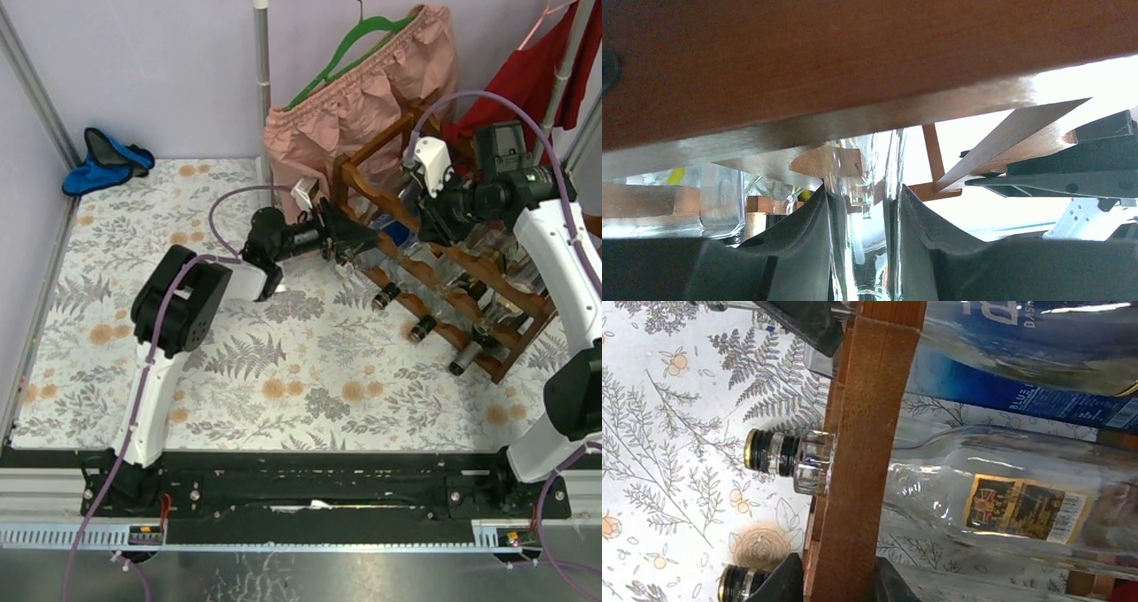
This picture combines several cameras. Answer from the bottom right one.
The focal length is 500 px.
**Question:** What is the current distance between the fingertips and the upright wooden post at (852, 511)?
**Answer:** 29 mm away.

